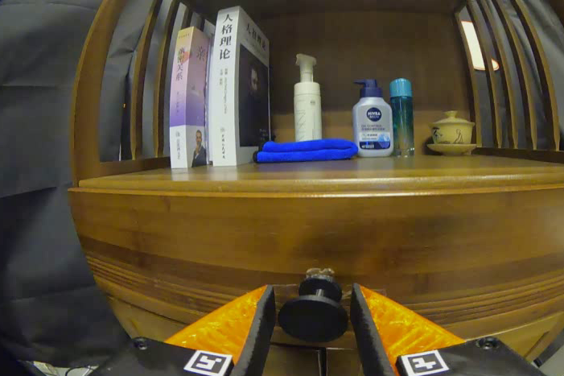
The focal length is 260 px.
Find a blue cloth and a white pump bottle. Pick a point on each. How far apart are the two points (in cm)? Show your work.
Blue cloth: at (314, 150), depth: about 35.1 cm
White pump bottle: at (306, 88), depth: about 39.1 cm
Difference across the image: about 12.4 cm
Depth difference = 39.1 - 35.1 = 4.0 cm
Straight-line distance = sqrt(difference across the image^2 + depth difference^2) = sqrt(12.4^2 + 4.0^2) = 13.0 cm
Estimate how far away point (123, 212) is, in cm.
18.0
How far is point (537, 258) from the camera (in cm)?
14.5
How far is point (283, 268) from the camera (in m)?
0.165
